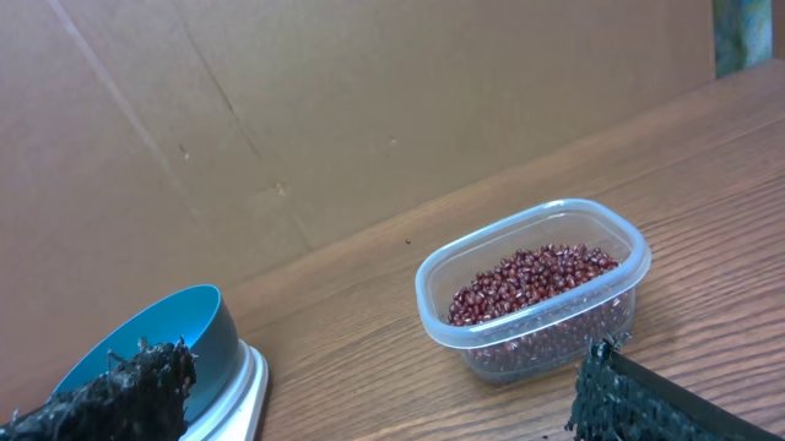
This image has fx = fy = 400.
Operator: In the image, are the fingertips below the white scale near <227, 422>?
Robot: No.
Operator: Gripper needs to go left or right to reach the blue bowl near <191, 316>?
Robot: Left.
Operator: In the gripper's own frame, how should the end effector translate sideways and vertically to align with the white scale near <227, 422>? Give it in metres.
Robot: Shift 0.143 metres to the left and 0.234 metres down.
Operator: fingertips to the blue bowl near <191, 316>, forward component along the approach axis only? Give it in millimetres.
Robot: 275 millimetres from the fingertips.
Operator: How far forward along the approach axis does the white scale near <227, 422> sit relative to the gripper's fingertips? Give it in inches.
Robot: The white scale near <227, 422> is 6.6 inches ahead.
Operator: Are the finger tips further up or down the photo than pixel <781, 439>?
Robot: In the photo, the finger tips appear further up.
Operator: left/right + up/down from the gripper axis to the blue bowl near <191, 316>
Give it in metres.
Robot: The in-plane displacement from the gripper axis to the blue bowl near <191, 316> amounts to 0.217 metres to the left and 0.205 metres down.
